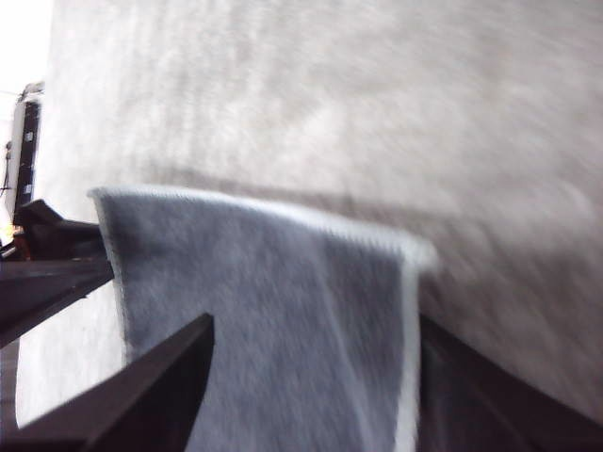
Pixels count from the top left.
Is the spot at column 67, row 392 more than 0.32 metres from where the picture was taken? Yes
Determine whether the spot at column 478, row 168 is positioned farther from the camera than the spot at column 345, row 33. No
What depth would a depth sensor at the camera report for the spot at column 578, row 273 in metres? Leave out the unit. 0.094
How far from the spot at column 82, row 74 is the spot at column 478, row 168 in metres? Leave out the unit. 0.533
